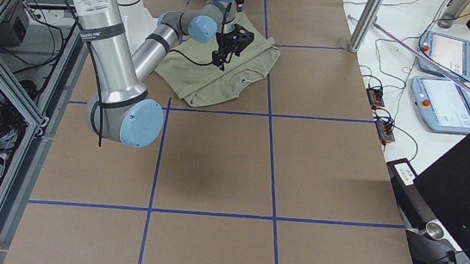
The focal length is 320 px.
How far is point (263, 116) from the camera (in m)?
1.230
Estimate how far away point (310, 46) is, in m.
1.456
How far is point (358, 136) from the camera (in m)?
1.181
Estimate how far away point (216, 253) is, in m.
0.947
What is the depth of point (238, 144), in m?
1.154
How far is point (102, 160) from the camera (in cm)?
112.2
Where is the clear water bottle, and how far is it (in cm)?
(458, 2), 164.3 cm
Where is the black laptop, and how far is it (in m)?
(455, 185), 0.861 m
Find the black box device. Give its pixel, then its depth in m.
(14, 28), 2.430 m
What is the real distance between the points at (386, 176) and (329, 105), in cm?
33.1
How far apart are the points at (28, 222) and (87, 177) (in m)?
0.215
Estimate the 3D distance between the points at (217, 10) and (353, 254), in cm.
82.4
